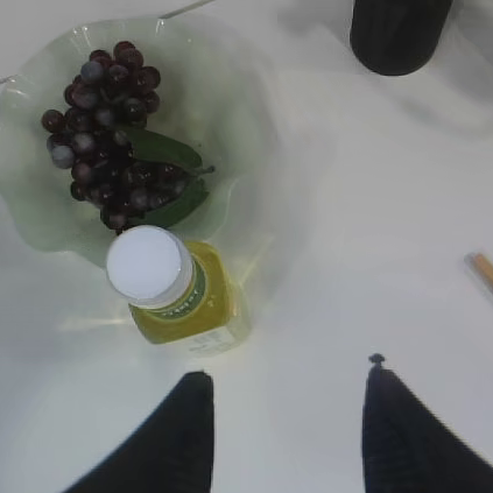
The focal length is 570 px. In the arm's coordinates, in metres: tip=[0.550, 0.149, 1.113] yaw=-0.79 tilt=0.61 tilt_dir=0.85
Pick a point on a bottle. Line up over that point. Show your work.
Bottle: at (177, 288)
Where the gripper would land: (302, 405)
Error right in the image ≈ -0.062 m
Error up in the image ≈ 0.057 m
Image right, in the arm's axes = (cos(yaw), sin(yaw)) = (cos(-0.79), sin(-0.79)) = (0.704, -0.710)
Image up, in the arm's axes = (-sin(yaw), cos(yaw)) = (0.710, 0.704)
Move = error right × image right + error up × image up = -0.062 × (0.704, -0.710) + 0.057 × (0.710, 0.704) = (-0.003, 0.084) m
New position = tip + move = (0.550, 0.149) + (-0.003, 0.084) = (0.547, 0.233) m
Distance to move = √((-0.003)² + 0.084²) = 0.084 m
Lined up before the move (within 0.02 m)? 0.084 ≥ 0.02, so no
